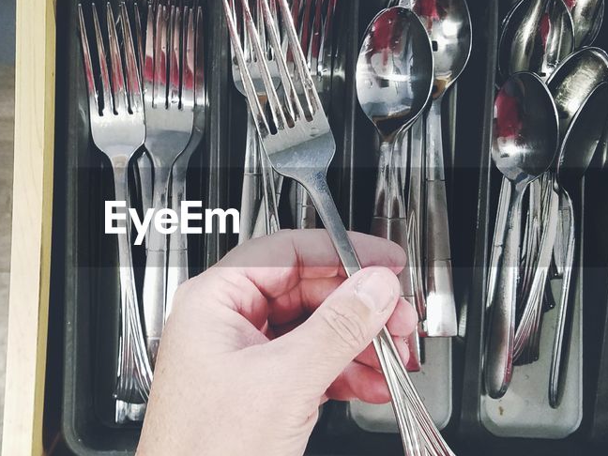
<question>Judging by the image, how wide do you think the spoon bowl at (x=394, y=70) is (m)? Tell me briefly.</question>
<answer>The spoon bowl at (x=394, y=70) has a width of 0.032 meters.</answer>
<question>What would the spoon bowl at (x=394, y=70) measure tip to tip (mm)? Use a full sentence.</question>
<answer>The object referred to as the spoon bowl at (x=394, y=70) is roughly 57 millimeters long.</answer>
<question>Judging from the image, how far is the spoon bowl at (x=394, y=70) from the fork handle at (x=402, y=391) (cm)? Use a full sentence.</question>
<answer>The direct distance between the spoon bowl at (x=394, y=70) and the fork handle at (x=402, y=391) works out to 13.4 centimeters.</answer>
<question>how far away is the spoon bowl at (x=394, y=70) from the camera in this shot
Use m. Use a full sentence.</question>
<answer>Relative to the camera, the spoon bowl at (x=394, y=70) sits at a depth of 0.382 meters.</answer>
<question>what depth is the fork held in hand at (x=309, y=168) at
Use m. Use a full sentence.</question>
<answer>The fork held in hand at (x=309, y=168) is at a depth of 0.363 meters.</answer>
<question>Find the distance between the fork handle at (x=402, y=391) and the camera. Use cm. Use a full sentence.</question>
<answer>The estimated depth of the fork handle at (x=402, y=391) from the camera is 34.3 centimeters.</answer>
